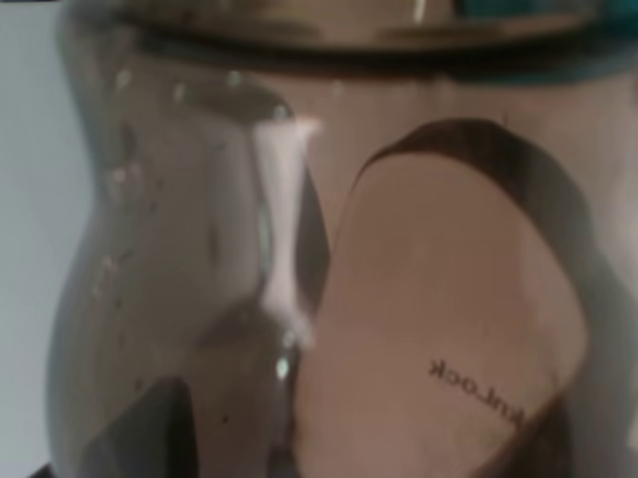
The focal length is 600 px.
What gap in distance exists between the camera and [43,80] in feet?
1.075

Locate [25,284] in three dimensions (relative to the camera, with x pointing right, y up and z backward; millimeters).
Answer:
(-154, -26, -323)

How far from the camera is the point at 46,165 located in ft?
1.081

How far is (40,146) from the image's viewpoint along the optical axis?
32.8 centimetres

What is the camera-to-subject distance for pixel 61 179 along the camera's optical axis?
13.13 inches

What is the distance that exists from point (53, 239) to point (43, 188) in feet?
0.091

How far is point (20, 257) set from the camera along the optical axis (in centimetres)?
32.2

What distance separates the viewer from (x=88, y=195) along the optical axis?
340mm

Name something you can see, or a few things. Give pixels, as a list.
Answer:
- bottle (299, 249)

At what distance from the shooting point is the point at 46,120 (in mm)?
329

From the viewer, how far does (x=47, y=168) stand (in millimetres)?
330

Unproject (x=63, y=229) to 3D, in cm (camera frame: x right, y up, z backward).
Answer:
(-13.9, 0.3, -33.3)
